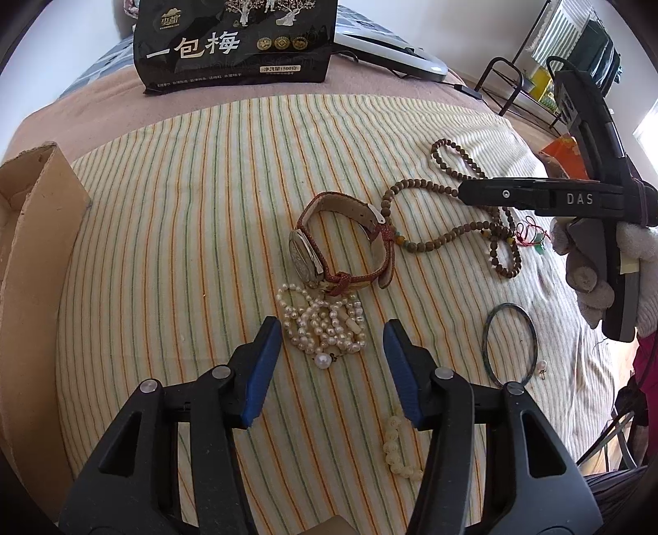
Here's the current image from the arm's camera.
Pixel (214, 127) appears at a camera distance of 18 cm.
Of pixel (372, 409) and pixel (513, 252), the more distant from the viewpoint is pixel (513, 252).
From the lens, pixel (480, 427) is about 12 cm away.
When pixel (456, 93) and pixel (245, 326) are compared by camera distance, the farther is pixel (456, 93).
